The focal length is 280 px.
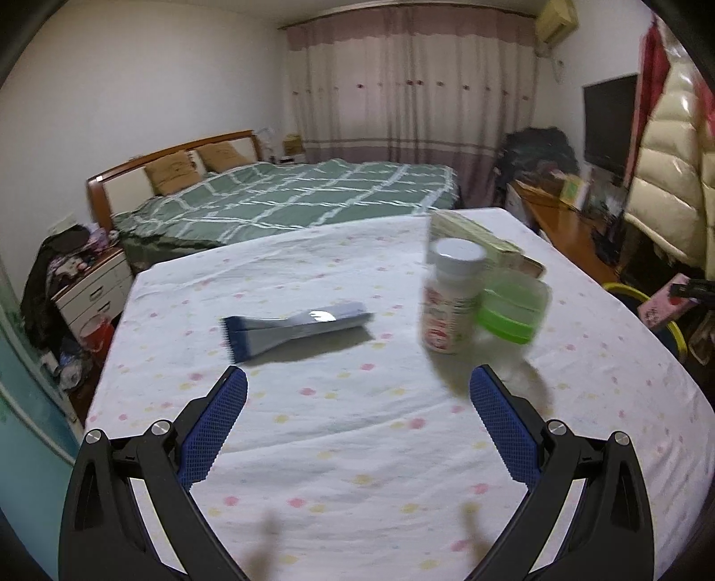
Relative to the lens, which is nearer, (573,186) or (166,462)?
(166,462)

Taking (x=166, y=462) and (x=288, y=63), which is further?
(x=288, y=63)

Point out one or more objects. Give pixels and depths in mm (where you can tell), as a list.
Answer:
- green lid (514, 309): 155 mm
- flattened blue-and-silver pouch (295, 329): 214 mm
- upright white bottle (449, 300): 187 mm
- green checked quilt (291, 197): 1400 mm
- green-and-white carton box (478, 237)
- table (358, 447): 153 mm

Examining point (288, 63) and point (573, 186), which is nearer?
point (573, 186)

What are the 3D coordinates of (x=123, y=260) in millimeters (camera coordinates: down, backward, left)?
(-225, -1291, 1495)

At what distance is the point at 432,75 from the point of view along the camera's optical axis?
215.6cm

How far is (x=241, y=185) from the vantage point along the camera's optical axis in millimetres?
1866

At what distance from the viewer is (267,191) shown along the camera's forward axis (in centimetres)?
160.2

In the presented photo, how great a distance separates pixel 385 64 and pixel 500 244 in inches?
127.40

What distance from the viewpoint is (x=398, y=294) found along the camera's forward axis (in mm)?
286

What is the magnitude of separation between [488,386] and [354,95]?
3.410m

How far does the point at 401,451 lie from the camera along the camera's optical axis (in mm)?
148

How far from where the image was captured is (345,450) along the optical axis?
152 mm

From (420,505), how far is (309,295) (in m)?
0.225

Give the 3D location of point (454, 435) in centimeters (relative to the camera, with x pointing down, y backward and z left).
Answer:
(9.1, -15.4, -6.4)

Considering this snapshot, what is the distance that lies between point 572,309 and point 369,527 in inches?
11.75

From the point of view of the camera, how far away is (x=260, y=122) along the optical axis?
2644 millimetres

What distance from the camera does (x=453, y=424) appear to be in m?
0.160
